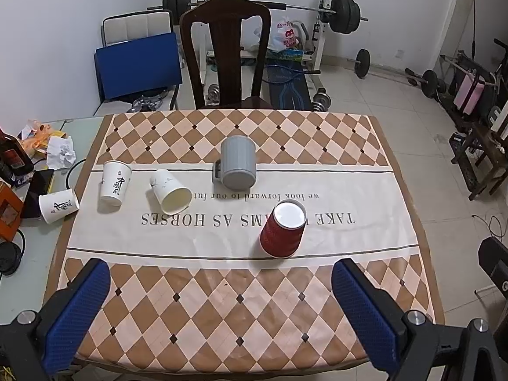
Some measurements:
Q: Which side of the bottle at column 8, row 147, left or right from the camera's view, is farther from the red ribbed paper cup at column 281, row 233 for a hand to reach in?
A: left
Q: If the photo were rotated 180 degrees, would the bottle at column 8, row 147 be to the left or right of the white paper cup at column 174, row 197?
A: right
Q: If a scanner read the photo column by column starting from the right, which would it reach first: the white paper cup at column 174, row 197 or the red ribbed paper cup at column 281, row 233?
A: the red ribbed paper cup
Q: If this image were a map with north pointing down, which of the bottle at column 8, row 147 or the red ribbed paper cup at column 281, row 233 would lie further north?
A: the red ribbed paper cup
